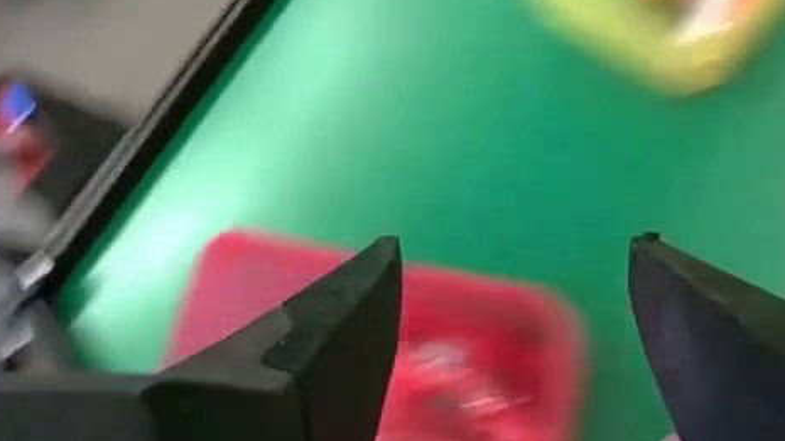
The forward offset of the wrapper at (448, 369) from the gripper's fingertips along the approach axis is 9.2 cm.
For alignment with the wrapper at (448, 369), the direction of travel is left.
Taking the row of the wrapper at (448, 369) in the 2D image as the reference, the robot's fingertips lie above it.
